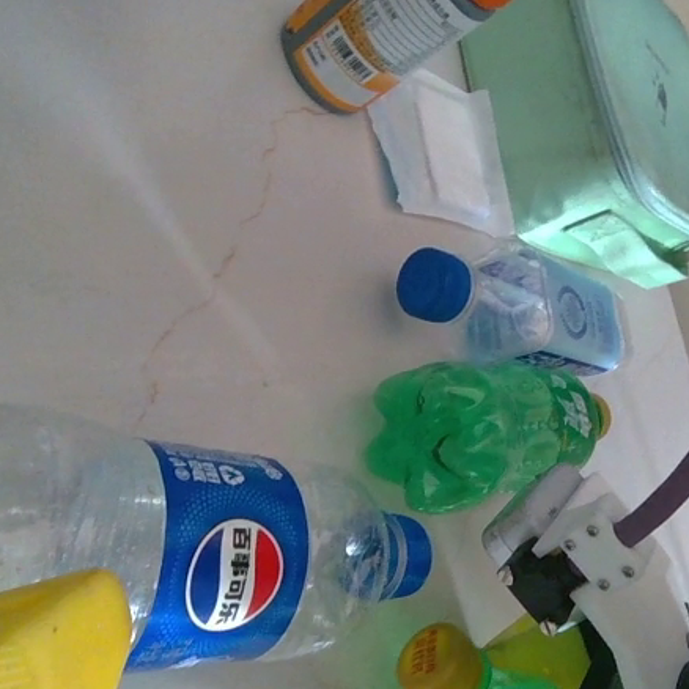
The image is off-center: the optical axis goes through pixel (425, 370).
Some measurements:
[request] Give the orange-capped jar's location relative to the fingertip point as (x, y, z) in metres; axes follow the camera with x forward, y right, z down.
[reply] [0.174, -0.034, -0.176]
[request] x, y, z in metres of the green bottle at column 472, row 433 relative to the camera (x forward, y right, z down)?
[reply] [0.238, 0.018, 0.024]
